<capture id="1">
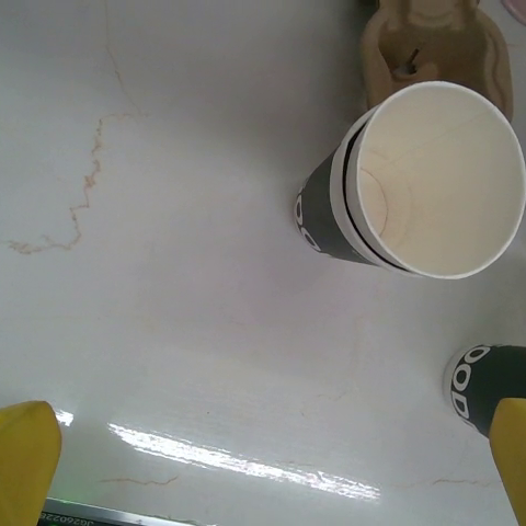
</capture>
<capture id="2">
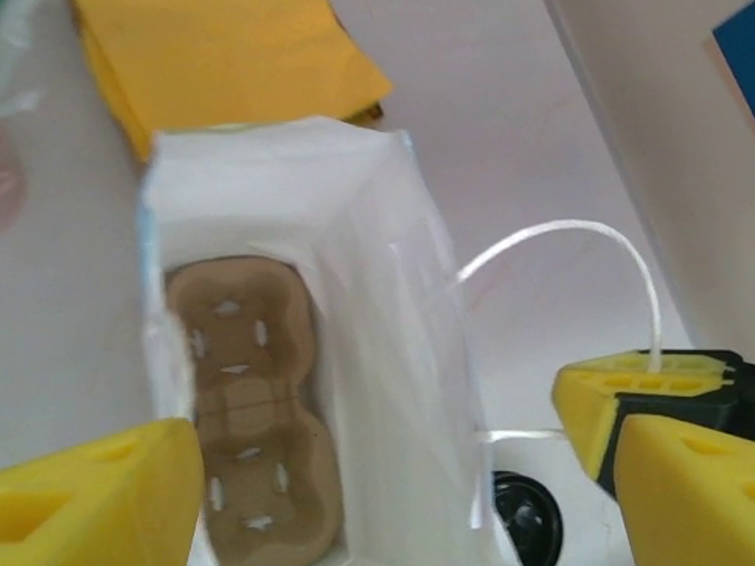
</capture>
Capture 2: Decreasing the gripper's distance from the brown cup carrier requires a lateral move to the left.
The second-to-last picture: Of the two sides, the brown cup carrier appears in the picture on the right.
